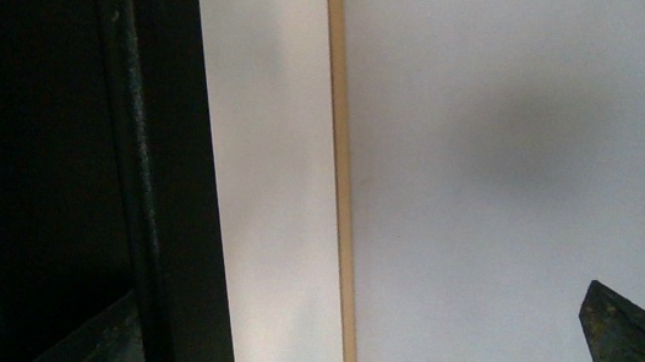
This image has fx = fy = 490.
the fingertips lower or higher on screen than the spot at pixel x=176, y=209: Lower
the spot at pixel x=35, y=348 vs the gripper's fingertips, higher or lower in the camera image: Lower
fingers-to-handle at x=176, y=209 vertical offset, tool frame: Up by 2.8 cm
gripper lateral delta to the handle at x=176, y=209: Left by 3.4 cm
